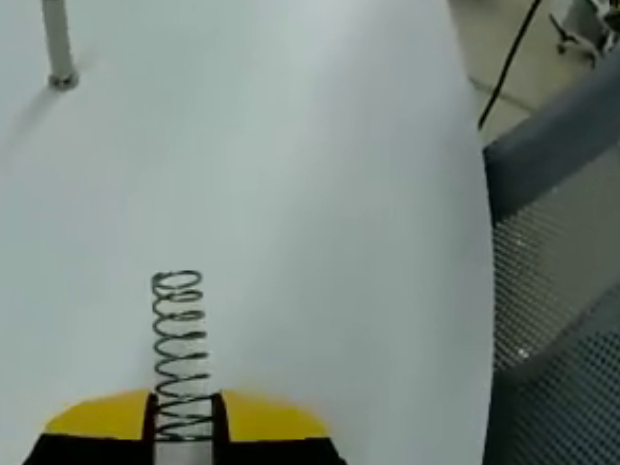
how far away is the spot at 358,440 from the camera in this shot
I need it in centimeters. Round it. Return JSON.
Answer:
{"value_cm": 15}
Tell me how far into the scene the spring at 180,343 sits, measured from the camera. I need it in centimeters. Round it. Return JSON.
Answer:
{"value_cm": 15}
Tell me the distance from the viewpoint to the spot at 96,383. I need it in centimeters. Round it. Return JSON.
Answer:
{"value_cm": 13}
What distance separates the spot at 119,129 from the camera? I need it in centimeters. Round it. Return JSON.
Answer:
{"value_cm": 19}
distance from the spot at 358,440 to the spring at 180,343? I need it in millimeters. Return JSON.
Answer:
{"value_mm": 75}
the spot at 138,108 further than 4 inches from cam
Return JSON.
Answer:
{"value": true}
